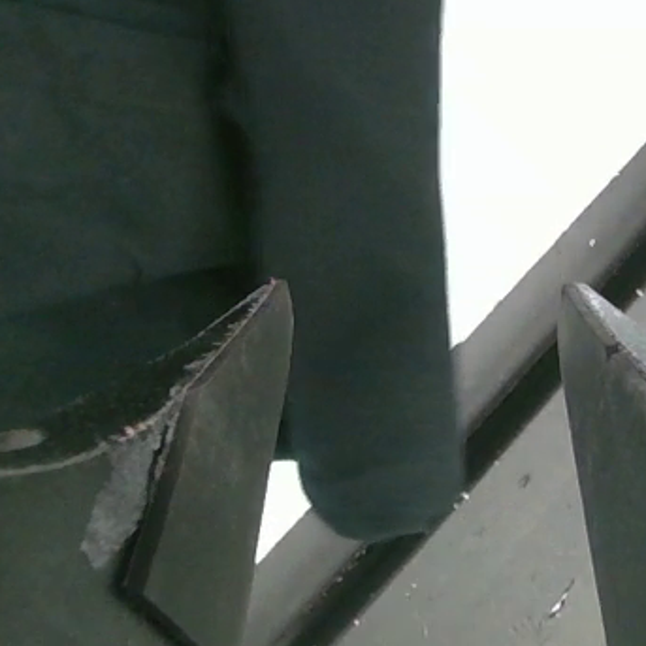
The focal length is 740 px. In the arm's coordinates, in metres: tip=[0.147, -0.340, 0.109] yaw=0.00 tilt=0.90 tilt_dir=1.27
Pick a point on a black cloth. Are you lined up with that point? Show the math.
Black cloth: at (130, 85)
Where the gripper would land if lowered vertically: (355, 274)
Gap right in the image ≈ -0.057 m
Gap up in the image ≈ 0.053 m
Image right, in the arm's axes = (cos(yaw), sin(yaw)) = (cos(0.00), sin(0.00)) = (1.000, 0.000)
Image up, in the arm's axes = (-sin(yaw), cos(yaw)) = (0.000, 1.000)
Move = gap right × image right + gap up × image up = -0.057 × (1.000, 0.000) + 0.053 × (0.000, 1.000) = (-0.057, 0.053) m
Goal = tip + move = (0.147, -0.340) + (-0.057, 0.053) = (0.090, -0.287) m
Length of the move = √((-0.057)² + 0.053²) = 0.078 m
Lined up (within 0.02 m)? 0.078 ≥ 0.02, so no
